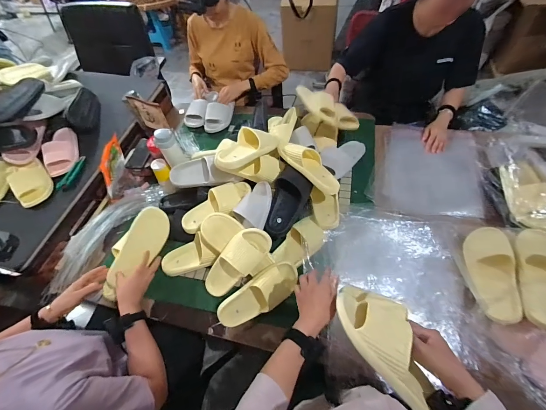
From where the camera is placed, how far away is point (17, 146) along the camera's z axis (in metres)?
0.941

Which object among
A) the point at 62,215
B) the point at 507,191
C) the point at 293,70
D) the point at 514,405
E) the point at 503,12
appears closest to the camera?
the point at 514,405

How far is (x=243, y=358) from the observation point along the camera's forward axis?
1236 mm

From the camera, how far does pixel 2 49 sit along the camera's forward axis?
1.413 m

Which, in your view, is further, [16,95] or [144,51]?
[144,51]

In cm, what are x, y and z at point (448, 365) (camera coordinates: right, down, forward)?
(28.2, 25.8, 43.2)

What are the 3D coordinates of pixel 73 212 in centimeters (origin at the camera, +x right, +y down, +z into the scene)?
(-66.9, 2.4, 90.1)

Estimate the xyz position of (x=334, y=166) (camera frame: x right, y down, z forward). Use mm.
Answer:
(213, -133, 929)

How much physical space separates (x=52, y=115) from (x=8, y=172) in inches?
10.05

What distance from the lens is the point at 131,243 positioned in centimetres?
77.0

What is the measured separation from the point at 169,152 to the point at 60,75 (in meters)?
0.756

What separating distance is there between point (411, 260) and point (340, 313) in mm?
382

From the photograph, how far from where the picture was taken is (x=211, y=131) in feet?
3.747

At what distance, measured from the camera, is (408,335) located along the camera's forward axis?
46.8 centimetres

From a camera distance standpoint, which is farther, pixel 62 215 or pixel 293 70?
pixel 293 70

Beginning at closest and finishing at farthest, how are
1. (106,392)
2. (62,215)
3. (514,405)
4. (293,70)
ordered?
1. (106,392)
2. (514,405)
3. (62,215)
4. (293,70)

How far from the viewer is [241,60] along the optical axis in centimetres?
118.6

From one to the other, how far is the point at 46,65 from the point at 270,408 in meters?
1.574

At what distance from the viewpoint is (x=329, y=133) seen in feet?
3.289

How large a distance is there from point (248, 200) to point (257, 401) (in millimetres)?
504

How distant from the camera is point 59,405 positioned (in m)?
0.437

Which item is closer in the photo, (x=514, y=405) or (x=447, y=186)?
(x=514, y=405)

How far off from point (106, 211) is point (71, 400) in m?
0.644
